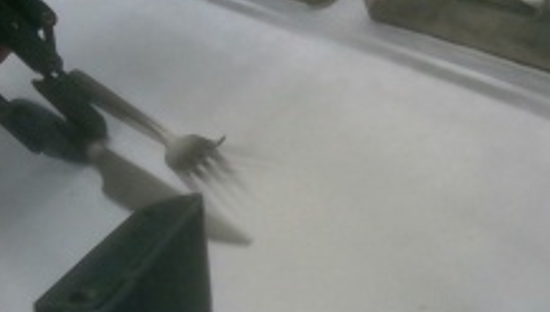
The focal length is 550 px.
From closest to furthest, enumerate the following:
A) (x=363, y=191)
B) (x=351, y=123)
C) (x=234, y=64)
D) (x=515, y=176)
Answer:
(x=515, y=176), (x=363, y=191), (x=351, y=123), (x=234, y=64)

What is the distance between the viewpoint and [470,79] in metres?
0.26

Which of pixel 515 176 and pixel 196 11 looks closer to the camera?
pixel 515 176

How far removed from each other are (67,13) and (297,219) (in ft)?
1.01

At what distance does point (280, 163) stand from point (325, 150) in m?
0.02

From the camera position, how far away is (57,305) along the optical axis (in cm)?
6.6

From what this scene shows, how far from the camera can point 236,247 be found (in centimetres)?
24.0

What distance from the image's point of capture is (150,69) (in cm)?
36.1

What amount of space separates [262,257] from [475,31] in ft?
0.48

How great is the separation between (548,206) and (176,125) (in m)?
0.20

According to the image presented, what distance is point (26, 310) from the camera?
0.856 feet

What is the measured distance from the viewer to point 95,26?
427 mm

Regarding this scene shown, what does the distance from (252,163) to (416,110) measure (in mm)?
83

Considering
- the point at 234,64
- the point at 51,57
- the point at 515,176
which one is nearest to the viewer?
the point at 515,176

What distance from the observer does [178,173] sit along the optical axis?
0.28m

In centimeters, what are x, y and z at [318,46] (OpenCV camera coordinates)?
(2.6, -6.1, 31.6)

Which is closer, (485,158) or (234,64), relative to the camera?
(485,158)

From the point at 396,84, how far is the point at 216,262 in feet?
0.40

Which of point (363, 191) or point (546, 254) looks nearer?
point (546, 254)

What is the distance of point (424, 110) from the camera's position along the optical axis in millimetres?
253

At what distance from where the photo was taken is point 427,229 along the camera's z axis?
20.9cm

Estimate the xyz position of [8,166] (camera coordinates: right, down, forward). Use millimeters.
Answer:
(-152, 7, 345)

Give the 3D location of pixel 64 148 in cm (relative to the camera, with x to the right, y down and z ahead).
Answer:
(-11.1, -0.3, 31.5)
